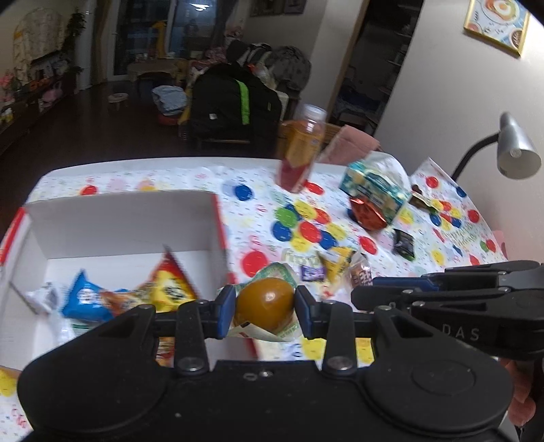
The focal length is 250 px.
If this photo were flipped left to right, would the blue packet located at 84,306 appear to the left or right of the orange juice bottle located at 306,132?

right

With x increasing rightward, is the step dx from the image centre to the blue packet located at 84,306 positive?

no

